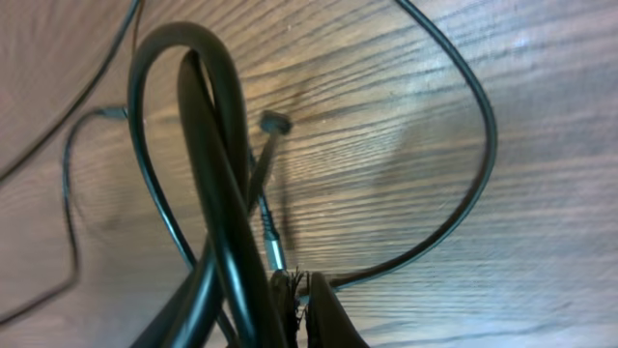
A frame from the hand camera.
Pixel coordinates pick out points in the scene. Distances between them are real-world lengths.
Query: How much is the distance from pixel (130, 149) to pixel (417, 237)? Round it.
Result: Around 22 cm, point to point.
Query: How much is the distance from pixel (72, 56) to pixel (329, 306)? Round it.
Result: Around 30 cm, point to point.
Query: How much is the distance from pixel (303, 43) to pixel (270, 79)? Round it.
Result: Around 3 cm, point to point.
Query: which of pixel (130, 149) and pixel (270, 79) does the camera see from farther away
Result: It would be pixel (130, 149).
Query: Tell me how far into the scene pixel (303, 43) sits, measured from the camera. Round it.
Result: Its depth is about 17 cm.
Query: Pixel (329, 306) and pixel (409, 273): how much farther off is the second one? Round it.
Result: by 10 cm
